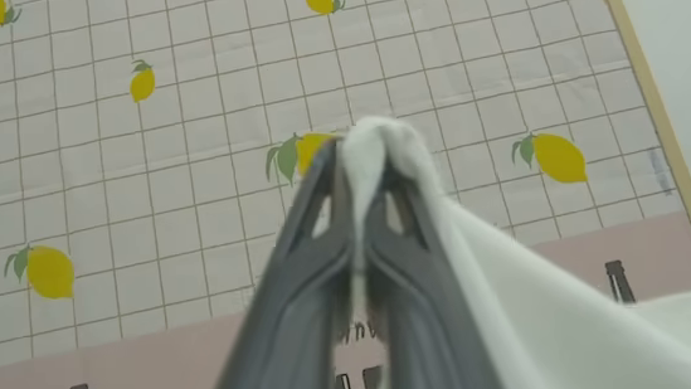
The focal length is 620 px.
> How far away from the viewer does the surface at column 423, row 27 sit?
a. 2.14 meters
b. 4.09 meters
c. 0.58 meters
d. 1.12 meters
c
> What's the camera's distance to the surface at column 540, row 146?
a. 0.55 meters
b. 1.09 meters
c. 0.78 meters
a
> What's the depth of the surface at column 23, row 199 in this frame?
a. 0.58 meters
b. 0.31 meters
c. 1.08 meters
a
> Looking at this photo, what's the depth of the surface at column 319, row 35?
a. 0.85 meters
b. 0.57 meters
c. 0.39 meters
b
